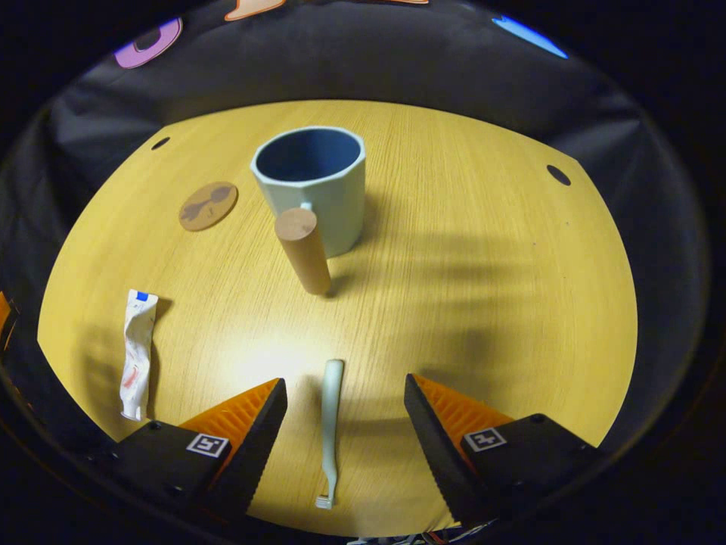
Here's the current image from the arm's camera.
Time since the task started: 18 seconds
distance camera the pale cup located at x=311, y=185
[inches] Just the number.

4.9

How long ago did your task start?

My task started 18 seconds ago.

Of the round brown coaster located at x=209, y=204 and the pale toothbrush located at x=331, y=423, which one is farther from the camera?

round brown coaster

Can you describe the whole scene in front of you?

I'm looking down at a light wooden tabletop surrounded by dark material with a few colourful shapes on it. On the table are a pale cup with a brown cylindrical handle, a round brown disc, a small crumpled white packet or tube, and a slim pale stick-like item that looks like a toothbrush. My two gripper fingers, with orange pads, show at the bottom of the view.

What depth would a depth sensor at the camera report for the spot at pixel x=373, y=431 (inches)? Just the number.

5.6

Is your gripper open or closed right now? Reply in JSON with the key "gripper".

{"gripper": "open"}

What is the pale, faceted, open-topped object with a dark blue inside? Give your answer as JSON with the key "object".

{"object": "cup"}

Compared with the wooden desktop located at x=478, y=303, is the spot at pixel x=391, y=184 closer to the camera? Return a boolean.

False

